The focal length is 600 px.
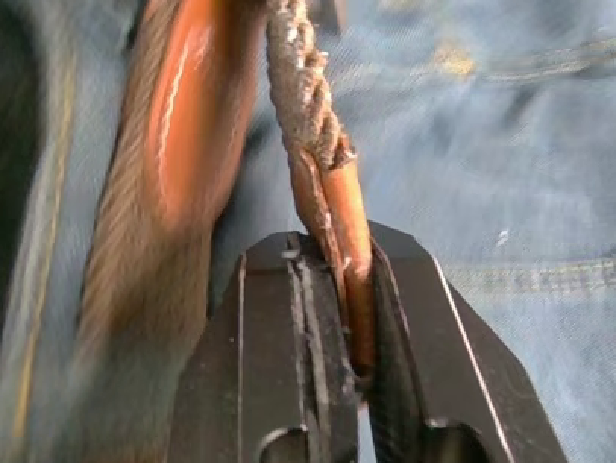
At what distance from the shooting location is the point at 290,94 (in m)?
0.083

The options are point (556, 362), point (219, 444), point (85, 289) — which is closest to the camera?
point (219, 444)

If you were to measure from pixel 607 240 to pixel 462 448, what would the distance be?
176 mm

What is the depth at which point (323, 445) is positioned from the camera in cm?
6.6

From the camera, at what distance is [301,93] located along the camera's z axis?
8.2 centimetres

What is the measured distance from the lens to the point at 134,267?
0.099 meters

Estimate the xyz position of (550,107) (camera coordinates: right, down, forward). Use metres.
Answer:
(0.090, -0.047, 0.222)

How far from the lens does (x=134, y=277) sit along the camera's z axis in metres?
0.099

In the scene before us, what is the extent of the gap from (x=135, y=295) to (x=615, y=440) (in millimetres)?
164

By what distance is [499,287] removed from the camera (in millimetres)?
195

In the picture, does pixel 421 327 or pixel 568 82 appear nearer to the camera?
pixel 421 327

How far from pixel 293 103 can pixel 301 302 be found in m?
0.028

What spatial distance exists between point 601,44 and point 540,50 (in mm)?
23

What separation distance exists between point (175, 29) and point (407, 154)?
115 mm

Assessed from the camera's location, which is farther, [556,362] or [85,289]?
[556,362]

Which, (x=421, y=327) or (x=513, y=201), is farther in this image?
(x=513, y=201)

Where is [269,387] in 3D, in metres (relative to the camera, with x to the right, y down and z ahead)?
(-0.004, 0.016, 0.063)

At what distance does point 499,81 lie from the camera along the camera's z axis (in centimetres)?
22.4

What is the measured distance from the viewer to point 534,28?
23.3 centimetres

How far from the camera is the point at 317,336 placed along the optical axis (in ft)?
0.230

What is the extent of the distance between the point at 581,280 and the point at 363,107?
0.312ft

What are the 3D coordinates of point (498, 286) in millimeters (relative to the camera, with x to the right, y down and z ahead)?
(62, 18, 195)

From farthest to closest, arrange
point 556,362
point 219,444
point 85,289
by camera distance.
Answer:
1. point 556,362
2. point 85,289
3. point 219,444
